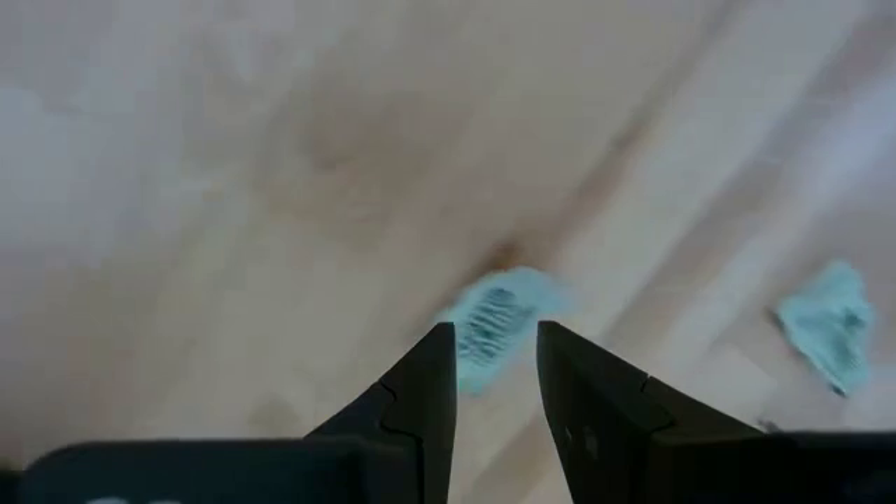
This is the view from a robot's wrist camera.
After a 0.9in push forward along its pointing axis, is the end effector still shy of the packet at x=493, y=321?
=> yep
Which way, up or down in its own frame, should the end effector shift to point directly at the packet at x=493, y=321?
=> down
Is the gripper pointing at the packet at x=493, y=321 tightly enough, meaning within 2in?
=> yep
